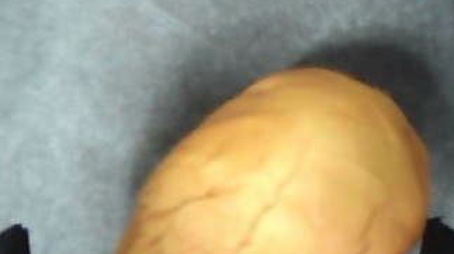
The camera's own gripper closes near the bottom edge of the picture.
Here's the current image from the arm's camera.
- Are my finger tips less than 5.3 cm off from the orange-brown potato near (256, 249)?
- Yes.
